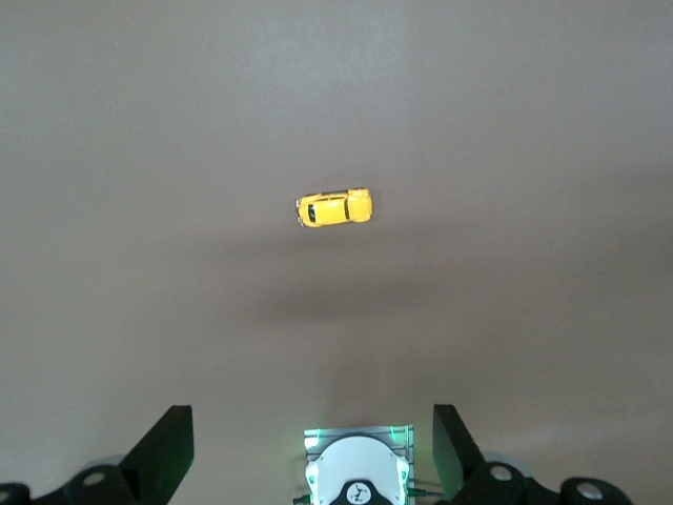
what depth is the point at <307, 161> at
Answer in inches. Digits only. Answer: 22.9
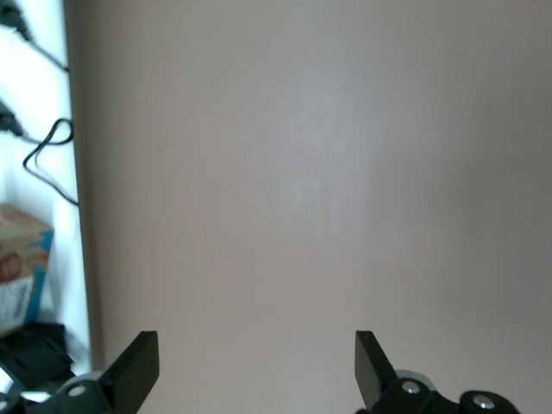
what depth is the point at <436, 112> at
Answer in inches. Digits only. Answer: 16.0
